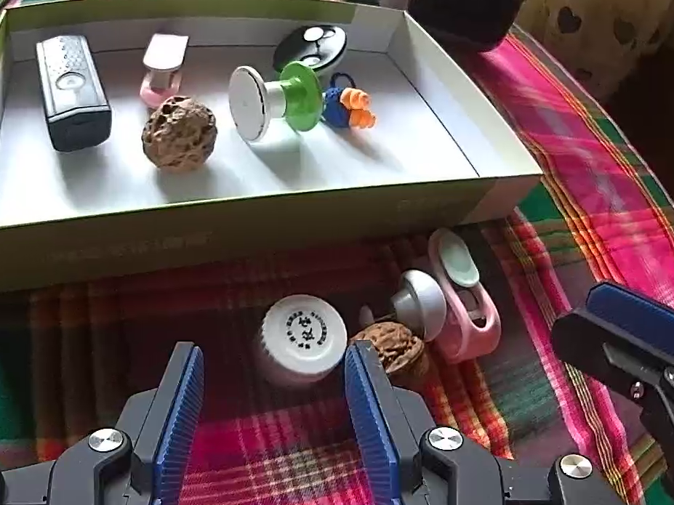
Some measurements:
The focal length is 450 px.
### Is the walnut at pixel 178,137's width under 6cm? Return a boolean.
true

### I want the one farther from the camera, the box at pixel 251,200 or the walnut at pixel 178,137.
the walnut

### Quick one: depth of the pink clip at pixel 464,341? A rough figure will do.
approximately 14cm

